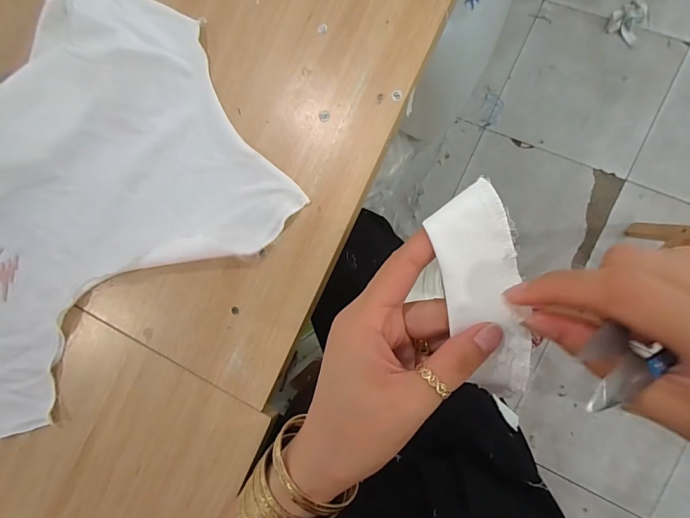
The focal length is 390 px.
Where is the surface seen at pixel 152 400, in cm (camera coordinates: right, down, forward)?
(-21.0, 15.5, 42.9)

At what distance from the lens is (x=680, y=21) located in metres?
1.053

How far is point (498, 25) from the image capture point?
34.91 inches

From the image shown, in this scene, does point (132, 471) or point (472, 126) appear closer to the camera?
point (132, 471)

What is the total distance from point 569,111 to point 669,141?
0.869 ft

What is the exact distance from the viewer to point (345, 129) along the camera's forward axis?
40.0cm

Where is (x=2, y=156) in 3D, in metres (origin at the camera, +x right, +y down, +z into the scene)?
(-0.388, -0.116, 0.446)

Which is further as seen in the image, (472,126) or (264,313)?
(472,126)

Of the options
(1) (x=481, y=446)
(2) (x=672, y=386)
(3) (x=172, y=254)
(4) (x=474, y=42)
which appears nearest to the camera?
(2) (x=672, y=386)

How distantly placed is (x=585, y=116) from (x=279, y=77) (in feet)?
3.312

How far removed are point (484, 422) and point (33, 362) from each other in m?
0.510

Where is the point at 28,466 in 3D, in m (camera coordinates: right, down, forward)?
(-0.367, 0.241, 0.456)

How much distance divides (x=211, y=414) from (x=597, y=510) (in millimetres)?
1143

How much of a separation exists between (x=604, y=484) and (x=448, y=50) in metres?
1.153

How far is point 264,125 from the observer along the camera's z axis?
41.7 cm

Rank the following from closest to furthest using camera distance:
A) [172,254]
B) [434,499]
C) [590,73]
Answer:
[434,499], [172,254], [590,73]

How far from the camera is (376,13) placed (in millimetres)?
399

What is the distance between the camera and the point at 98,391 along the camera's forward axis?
443 millimetres

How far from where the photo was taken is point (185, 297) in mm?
425

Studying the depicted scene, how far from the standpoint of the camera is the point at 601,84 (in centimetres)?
108.0

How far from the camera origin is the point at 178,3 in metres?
0.440

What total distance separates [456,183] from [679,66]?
0.648m

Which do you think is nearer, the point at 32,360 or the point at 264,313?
the point at 264,313
